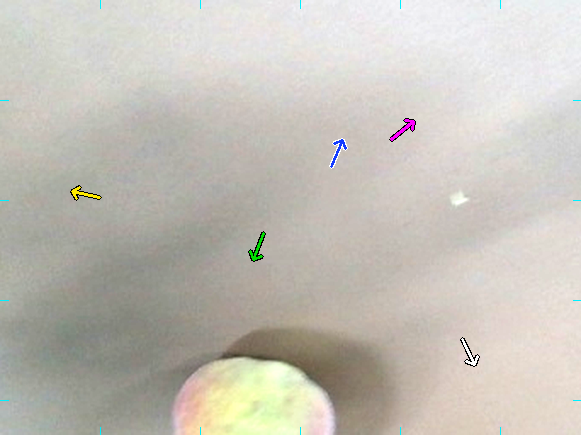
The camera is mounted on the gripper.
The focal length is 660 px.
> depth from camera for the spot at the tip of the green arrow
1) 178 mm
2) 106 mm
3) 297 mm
3
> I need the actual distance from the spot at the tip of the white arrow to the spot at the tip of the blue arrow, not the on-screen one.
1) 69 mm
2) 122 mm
2
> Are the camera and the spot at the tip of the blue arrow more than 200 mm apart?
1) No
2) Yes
2
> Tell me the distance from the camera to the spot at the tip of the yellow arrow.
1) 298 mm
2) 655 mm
1
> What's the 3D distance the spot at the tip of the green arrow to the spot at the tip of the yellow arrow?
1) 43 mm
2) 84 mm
2
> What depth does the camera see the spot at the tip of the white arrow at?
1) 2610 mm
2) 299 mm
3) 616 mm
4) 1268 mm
2
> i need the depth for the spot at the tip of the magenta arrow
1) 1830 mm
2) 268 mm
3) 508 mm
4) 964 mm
2
